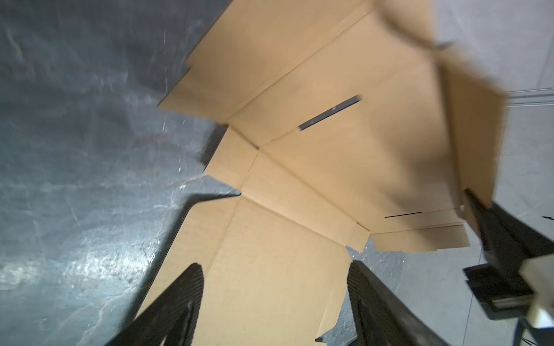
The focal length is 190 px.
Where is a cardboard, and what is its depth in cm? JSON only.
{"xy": [374, 172], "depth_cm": 23.2}
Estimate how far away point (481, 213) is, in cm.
19.6
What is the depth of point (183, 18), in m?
0.151
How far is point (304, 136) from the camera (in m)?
0.190
